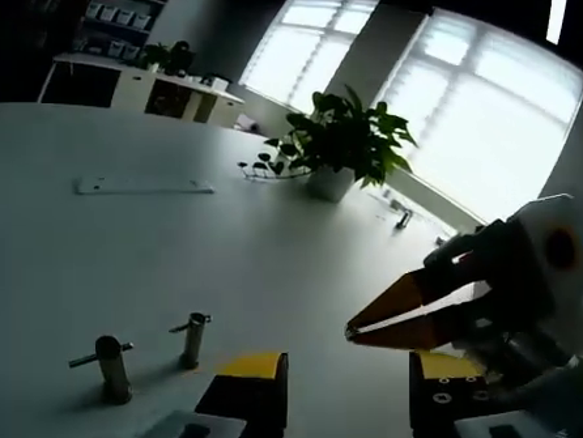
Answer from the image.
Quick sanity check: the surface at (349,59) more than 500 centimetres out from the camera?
no
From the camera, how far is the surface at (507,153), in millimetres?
Estimated at 1760 millimetres.
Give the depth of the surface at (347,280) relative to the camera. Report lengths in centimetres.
Roughly 48.4 centimetres.
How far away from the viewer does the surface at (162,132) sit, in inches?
The camera is 30.7 inches from the surface at (162,132).
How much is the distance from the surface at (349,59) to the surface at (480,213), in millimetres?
It's about 2127 millimetres.
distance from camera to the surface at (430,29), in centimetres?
Roughly 211.3 centimetres.
